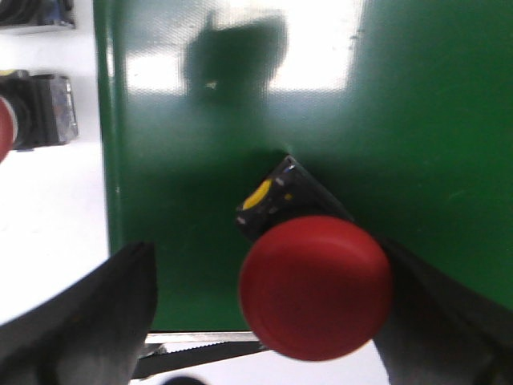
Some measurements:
**Question:** Sliding a ruler held flat across the picture from its bottom edge upward, which of the yellow button at <259, 194> or the red button at <316, 285> does the ruler reach first?
**Answer:** The red button.

**Question:** To get the yellow button at <259, 194> sharp after focusing on the red button at <316, 285>, would the focus have to move farther out?
**Answer:** Yes.

**Question:** Suppose a depth sensor read the yellow button at <259, 194> as exactly as far away as the red button at <316, 285>, and the reading for the red button at <316, 285> was accurate. Was the reading for the yellow button at <259, 194> too high or too low?
**Answer:** Too low.

